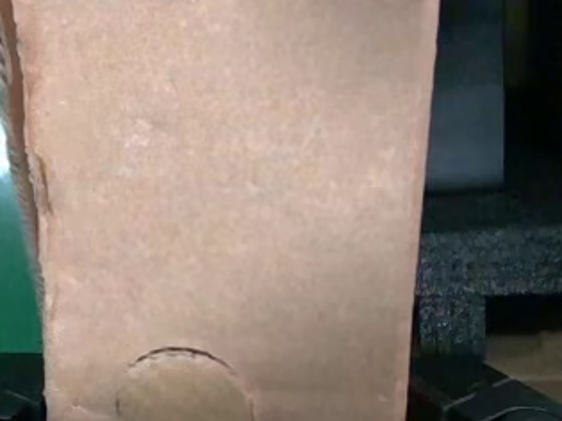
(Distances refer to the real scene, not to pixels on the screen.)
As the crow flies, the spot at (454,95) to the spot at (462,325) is 158 mm.
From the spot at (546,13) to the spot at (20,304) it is 1021 mm.
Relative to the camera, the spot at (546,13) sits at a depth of 668 mm.
